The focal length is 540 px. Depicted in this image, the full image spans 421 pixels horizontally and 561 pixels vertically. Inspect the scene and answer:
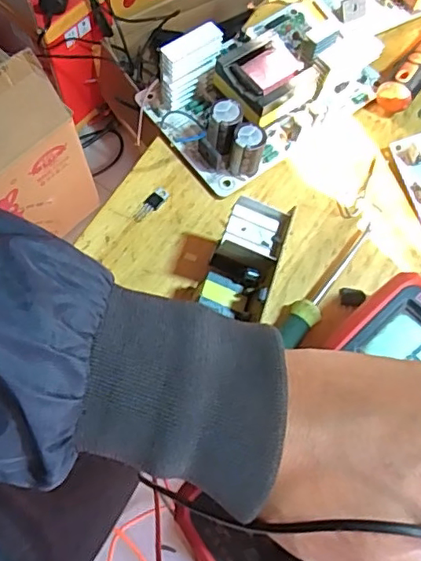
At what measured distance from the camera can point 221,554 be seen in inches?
11.10

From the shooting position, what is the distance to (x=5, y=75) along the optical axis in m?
0.611

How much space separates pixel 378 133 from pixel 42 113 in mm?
450

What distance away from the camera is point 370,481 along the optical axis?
0.195 meters

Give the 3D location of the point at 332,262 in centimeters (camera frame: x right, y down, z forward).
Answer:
(7.9, -1.4, 36.9)

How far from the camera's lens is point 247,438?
0.199 metres

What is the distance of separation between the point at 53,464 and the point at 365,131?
320 millimetres

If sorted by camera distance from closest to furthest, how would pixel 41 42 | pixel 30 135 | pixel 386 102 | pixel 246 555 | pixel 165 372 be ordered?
pixel 165 372
pixel 246 555
pixel 386 102
pixel 30 135
pixel 41 42

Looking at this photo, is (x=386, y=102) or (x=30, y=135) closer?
(x=386, y=102)

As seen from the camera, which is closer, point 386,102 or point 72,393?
point 72,393

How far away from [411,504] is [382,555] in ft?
0.077

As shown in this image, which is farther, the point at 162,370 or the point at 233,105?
the point at 233,105

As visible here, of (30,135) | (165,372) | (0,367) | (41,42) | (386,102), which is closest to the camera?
(0,367)

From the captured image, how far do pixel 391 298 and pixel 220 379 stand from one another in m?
0.140

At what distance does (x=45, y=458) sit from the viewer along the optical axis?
19.1 cm

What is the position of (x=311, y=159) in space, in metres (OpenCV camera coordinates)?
(0.072, -0.088, 0.390)

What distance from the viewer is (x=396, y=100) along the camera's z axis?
0.391m

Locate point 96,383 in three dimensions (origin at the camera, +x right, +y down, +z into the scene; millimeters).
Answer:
(-41, 36, 195)

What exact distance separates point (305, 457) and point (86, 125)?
0.951m

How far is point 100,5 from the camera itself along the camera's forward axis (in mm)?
796

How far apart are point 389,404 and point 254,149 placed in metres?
0.193

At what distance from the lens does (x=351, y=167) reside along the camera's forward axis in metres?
0.392

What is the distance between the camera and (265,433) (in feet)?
0.654
